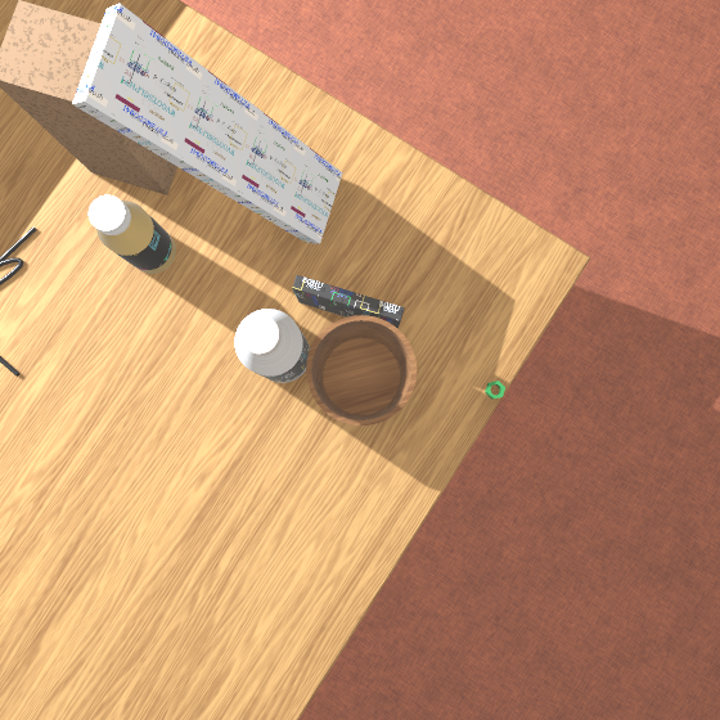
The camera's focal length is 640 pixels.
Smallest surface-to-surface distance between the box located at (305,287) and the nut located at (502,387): 10.1 cm
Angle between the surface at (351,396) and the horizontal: 0°
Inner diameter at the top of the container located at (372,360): 8.5 cm
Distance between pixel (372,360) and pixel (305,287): 10.6 cm
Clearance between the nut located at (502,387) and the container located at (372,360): 7.7 cm
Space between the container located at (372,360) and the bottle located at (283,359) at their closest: 0.5 cm
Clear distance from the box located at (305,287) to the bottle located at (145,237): 13.1 cm
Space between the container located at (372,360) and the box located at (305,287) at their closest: 0.4 cm
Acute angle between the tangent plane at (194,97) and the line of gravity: 40°
